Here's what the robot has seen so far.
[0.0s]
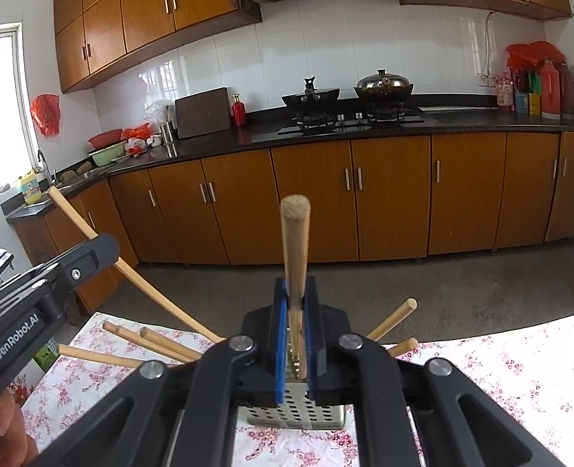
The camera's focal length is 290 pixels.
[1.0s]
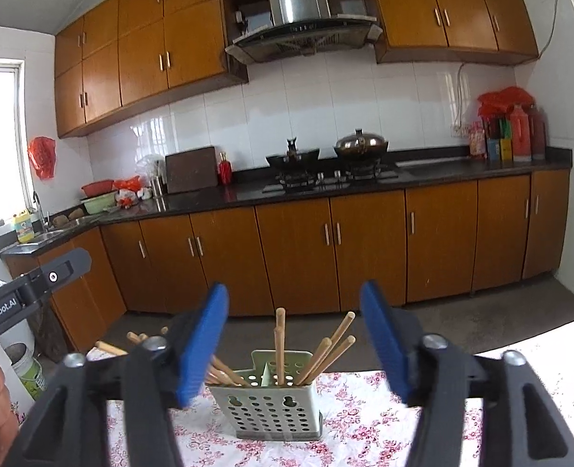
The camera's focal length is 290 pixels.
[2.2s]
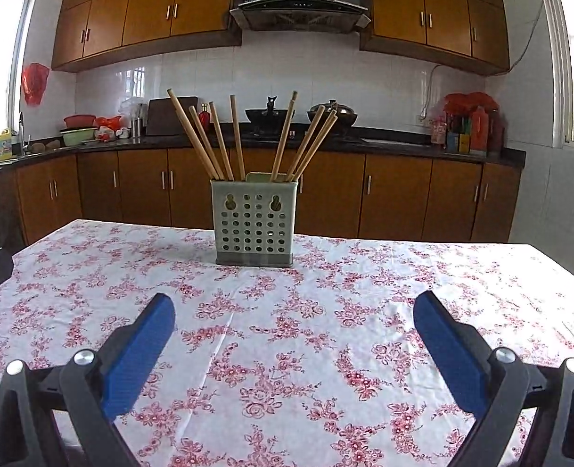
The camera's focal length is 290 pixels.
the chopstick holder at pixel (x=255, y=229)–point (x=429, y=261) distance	13 inches.
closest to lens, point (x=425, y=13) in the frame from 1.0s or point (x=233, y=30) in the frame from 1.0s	Point (x=425, y=13) in the frame from 1.0s.
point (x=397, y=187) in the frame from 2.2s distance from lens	62 inches.
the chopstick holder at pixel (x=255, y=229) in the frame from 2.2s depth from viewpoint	18 inches.
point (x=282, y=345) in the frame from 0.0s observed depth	3 inches.
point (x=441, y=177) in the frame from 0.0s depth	48 inches.
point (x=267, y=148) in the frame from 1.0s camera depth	75 inches.
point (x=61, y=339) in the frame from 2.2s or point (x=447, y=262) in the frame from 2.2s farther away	Point (x=447, y=262) in the frame from 2.2s.
